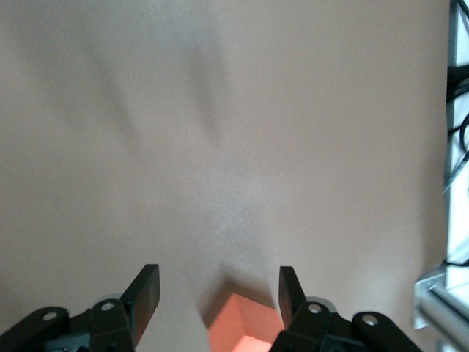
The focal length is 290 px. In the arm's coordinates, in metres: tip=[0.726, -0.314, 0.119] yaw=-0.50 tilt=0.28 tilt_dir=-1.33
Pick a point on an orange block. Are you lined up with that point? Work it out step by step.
Orange block: pixel (246, 325)
Where the gripper would land: (202, 206)
Offset right in the picture ≈ 0.034 m
Offset up in the picture ≈ -0.111 m
Picture right, in the arm's axes = (cos(yaw), sin(yaw)) = (cos(-0.50), sin(-0.50)) = (0.878, -0.479)
Picture up, in the arm's axes = (-sin(yaw), cos(yaw)) = (0.479, 0.878)
Move = offset right * picture right + offset up * picture up = 0.034 * (0.878, -0.479) + (-0.111) * (0.479, 0.878) = (-0.023, -0.114) m
Goal = tip + move = (0.726, -0.314) + (-0.023, -0.114) = (0.703, -0.428) m
Length of the move = sqrt((-0.023)^2 + (-0.114)^2) = 0.116 m
Lined up (within 0.02 m)? 0.116 >= 0.02, so no
